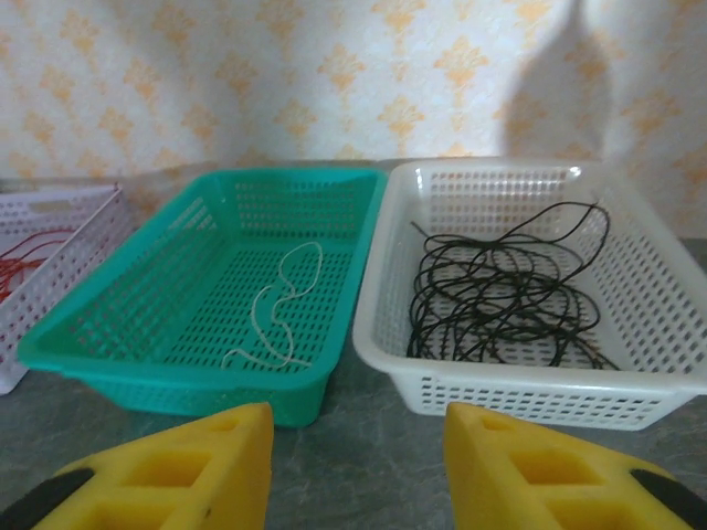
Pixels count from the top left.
If I'm looking through this camera, how far away is the surface at (347, 345), in m? Digits only.
Answer: 0.450
Estimate how far from the lens the perforated green basket at (188, 381) is. In m, please. Digits only. It may not be in the frame, in which case answer "absent".
Answer: 0.293
